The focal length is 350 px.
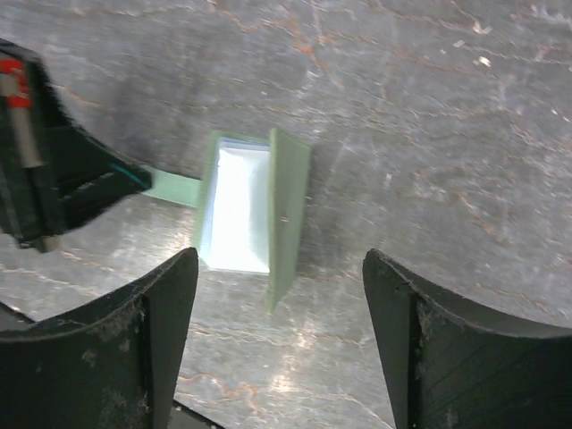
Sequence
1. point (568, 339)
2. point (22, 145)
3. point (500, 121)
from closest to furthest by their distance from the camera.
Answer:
point (568, 339) → point (22, 145) → point (500, 121)

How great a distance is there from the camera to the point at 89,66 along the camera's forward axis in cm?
27.6

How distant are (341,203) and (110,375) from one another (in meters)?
0.217

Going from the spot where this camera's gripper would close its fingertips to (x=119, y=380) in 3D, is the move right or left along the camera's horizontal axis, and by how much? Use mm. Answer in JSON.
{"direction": "left", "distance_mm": 35}

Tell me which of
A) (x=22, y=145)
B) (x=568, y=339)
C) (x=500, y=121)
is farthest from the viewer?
(x=500, y=121)

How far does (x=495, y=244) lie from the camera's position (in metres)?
0.266

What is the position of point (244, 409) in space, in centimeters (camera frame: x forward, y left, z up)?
(28.2, 3.2, -15.7)

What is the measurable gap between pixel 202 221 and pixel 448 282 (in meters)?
0.197

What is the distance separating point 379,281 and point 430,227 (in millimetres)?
161

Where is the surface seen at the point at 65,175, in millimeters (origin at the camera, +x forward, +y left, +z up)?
(203, 128, 24)

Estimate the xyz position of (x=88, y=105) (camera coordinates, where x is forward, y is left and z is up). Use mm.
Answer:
(278, 157, 88)

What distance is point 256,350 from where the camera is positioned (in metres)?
0.279

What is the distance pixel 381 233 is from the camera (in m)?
0.270

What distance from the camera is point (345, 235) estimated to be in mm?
271

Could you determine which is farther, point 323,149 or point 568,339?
point 323,149

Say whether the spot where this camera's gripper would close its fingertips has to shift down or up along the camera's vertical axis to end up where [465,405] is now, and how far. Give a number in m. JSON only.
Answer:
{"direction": "down", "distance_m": 0.021}

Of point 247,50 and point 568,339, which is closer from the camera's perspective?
point 568,339

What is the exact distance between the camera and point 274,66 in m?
0.268

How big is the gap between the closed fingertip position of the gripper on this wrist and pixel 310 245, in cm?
12.6

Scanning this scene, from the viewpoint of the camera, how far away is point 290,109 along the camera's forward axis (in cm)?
26.9

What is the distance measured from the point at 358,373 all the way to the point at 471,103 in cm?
22.5

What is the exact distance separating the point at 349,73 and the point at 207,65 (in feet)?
0.361

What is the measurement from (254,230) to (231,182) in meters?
0.039

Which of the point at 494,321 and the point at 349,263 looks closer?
the point at 494,321

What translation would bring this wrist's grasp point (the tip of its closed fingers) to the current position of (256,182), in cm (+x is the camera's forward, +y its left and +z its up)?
(11.1, 1.9, 4.2)

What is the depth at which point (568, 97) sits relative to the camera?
0.846 feet

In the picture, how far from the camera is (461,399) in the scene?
0.071 metres
